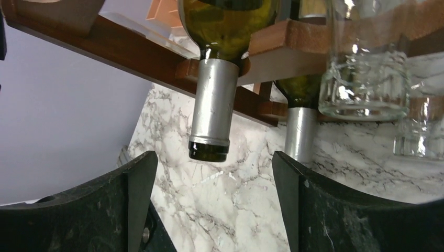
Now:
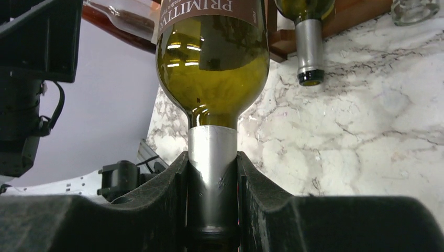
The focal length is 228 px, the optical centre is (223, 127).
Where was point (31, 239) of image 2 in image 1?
on the gripper
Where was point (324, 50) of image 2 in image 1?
[317, 133]
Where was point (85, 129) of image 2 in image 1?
[63, 132]
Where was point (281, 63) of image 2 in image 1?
[270, 128]
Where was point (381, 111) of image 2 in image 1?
hidden
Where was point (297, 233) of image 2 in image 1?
on the gripper
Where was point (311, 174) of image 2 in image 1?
out of view
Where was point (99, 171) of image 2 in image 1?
hidden
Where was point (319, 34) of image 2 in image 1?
[312, 125]
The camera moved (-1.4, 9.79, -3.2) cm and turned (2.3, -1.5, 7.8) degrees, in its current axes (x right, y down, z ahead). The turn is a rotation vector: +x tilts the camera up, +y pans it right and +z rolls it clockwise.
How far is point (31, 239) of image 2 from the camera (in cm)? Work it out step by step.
In image 1: it moves with the camera, so can't triangulate
Estimated depth ≈ 3.0 cm
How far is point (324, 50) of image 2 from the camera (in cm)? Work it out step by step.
In image 1: (317, 133)
Lens distortion: small
Corrected for the turn = (317, 133) rotated by (-2.3, 1.5, -7.8) degrees = (325, 129)
Parallax in y = 129 - 50 = 79 px
Pixels from centre = 129 - 127 = 2 px
Depth = (focal length * move down - pixels from centre * move ahead) / parallax = (228 * 9.79 - 2 * (-3.2)) / 79 = (2232.12 - (-6.4)) / 79 = 2238.52 / 79 = 28.3 cm
